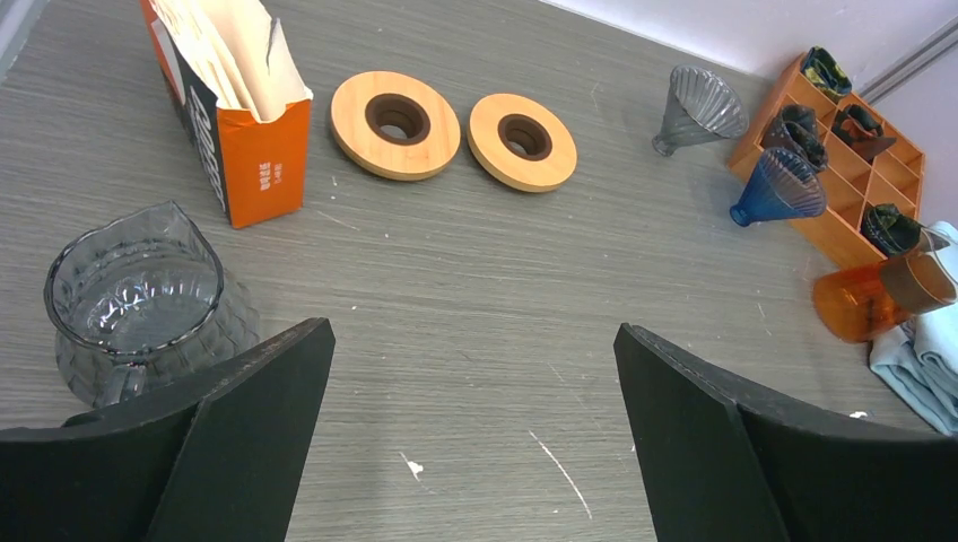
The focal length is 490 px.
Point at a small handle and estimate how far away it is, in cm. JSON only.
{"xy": [128, 375], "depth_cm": 24.1}
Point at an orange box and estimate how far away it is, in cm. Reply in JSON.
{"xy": [251, 151], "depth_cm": 29.8}
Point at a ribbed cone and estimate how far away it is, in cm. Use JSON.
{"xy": [706, 117], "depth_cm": 58.7}
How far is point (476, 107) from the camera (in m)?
0.49
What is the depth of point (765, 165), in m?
0.55
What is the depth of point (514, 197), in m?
0.49
